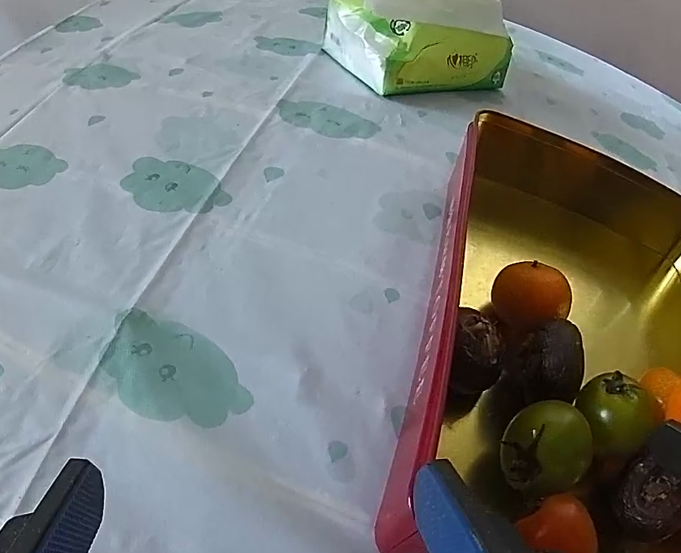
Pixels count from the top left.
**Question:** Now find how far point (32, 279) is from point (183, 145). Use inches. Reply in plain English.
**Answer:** distance from point (183, 145) to point (32, 279) is roughly 5.0 inches

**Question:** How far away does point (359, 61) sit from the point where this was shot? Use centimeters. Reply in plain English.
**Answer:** The depth of point (359, 61) is 36.7 centimeters.

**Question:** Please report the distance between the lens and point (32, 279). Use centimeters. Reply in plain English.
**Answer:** Relative to the camera, point (32, 279) sits at a depth of 20.5 centimeters.

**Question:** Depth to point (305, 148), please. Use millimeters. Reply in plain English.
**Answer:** From where the picture was taken, point (305, 148) is about 302 millimeters away.

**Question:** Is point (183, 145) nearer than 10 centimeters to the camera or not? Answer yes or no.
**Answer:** no

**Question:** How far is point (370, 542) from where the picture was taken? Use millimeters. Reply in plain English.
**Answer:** Relative to the camera, point (370, 542) sits at a depth of 156 millimeters.

